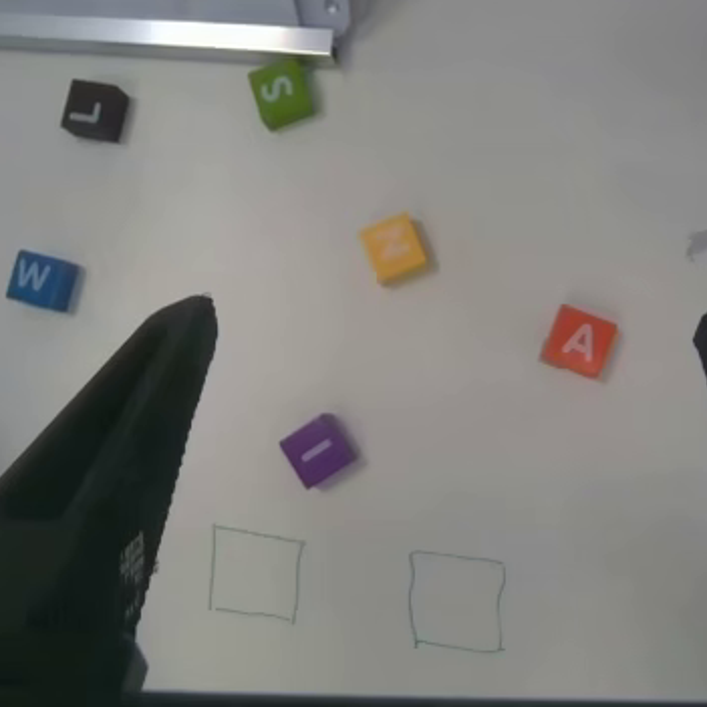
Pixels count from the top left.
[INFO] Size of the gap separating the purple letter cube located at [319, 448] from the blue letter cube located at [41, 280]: 15.3 cm
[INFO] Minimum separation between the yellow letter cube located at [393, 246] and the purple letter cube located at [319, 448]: 7.5 cm
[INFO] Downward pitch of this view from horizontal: 78°
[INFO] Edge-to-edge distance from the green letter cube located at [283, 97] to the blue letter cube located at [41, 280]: 13.7 cm
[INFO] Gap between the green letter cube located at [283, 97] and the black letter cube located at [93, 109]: 7.7 cm
